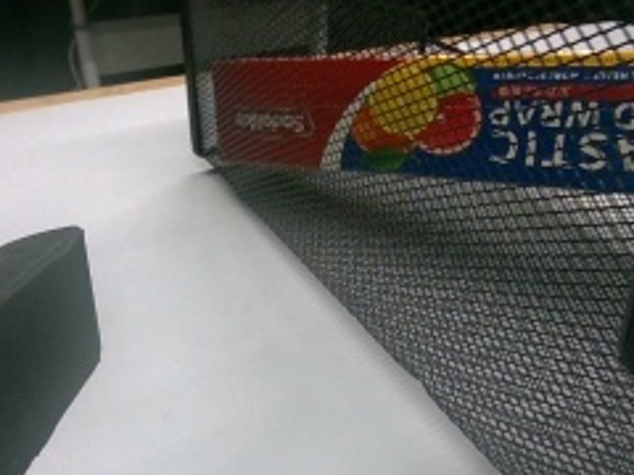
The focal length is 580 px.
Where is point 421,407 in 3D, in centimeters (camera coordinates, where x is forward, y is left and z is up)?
(21.4, -4.0, -6.5)

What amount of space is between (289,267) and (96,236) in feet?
0.342

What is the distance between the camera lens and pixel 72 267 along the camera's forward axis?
87 mm

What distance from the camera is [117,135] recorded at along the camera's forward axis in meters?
0.404

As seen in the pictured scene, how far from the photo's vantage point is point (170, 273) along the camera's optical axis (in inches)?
10.96

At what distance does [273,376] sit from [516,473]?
0.313ft

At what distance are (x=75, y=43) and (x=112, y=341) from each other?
1605 millimetres

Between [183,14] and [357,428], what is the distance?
22.6 cm

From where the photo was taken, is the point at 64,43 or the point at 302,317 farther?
the point at 64,43

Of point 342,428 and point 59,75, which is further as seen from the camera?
point 59,75

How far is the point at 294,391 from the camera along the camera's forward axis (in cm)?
21.9

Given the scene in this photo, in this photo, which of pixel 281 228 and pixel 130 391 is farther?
pixel 281 228

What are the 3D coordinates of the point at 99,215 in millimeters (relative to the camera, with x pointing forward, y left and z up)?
(317, 120, 12)

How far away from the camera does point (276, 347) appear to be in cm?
23.9

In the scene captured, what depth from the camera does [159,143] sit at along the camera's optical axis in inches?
15.59

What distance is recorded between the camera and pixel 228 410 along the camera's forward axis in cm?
21.1

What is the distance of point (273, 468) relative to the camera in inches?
7.51
